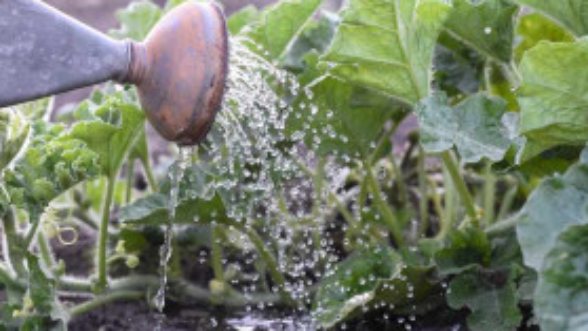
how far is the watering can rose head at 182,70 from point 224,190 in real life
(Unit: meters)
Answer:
0.13 m.
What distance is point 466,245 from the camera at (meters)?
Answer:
1.24 m.
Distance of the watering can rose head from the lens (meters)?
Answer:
1.18 m.
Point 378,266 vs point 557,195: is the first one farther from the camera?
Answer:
Yes.
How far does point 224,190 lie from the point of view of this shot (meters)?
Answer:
1.27 m.
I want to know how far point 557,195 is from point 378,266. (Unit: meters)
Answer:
0.21 m.
